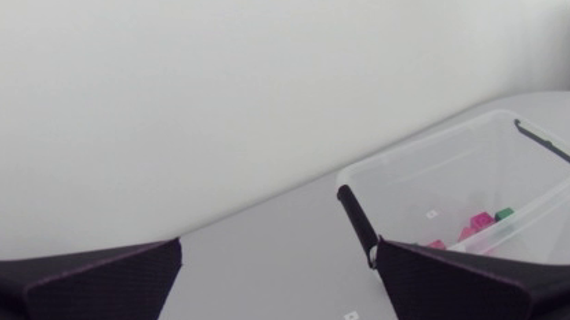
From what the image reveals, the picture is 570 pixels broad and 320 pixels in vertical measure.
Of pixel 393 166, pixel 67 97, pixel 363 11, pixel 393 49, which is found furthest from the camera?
pixel 393 49

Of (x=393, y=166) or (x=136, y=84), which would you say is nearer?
(x=393, y=166)

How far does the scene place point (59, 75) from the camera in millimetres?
497

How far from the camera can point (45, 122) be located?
0.521m

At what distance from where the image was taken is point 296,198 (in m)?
0.679

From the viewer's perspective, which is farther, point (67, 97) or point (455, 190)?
point (67, 97)

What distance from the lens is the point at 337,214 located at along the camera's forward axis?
588 millimetres

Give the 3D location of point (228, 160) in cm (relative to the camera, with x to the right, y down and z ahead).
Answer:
(-12.3, 0.1, 66.4)

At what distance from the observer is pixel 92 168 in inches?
23.14

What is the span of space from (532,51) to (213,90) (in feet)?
3.403

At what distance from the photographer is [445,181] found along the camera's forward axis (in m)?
0.393

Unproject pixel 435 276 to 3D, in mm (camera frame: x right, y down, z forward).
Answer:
(38, 29, 68)

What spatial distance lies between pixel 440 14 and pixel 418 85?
0.652ft

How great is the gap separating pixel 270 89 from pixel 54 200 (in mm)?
572

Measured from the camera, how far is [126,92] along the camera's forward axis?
552 mm

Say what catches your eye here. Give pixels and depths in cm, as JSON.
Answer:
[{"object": "container", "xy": [537, 181], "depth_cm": 32.8}]

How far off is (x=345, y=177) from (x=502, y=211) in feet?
0.880

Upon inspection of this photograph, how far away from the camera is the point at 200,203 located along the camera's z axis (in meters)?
0.686
